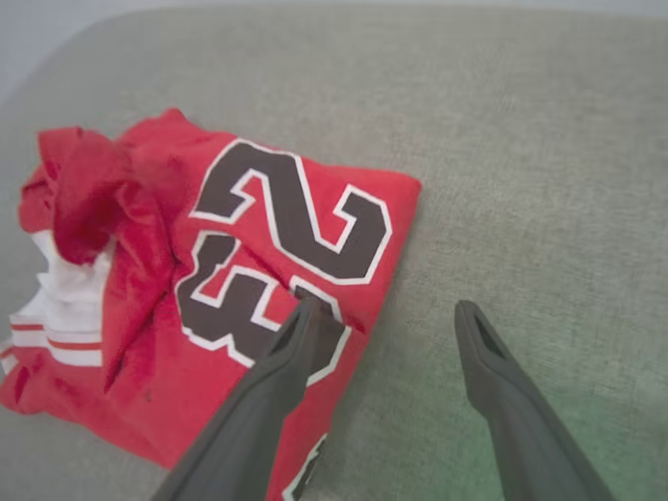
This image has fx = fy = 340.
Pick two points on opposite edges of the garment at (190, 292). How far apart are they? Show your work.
Physical span ≈ 14.2 cm
Opposite edges: (140, 455), (238, 137)
Apparent span = √((238 − 140)² + (455 − 137)²) = 333 px
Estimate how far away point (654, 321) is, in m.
0.13
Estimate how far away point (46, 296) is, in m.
0.17
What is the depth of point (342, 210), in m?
0.14
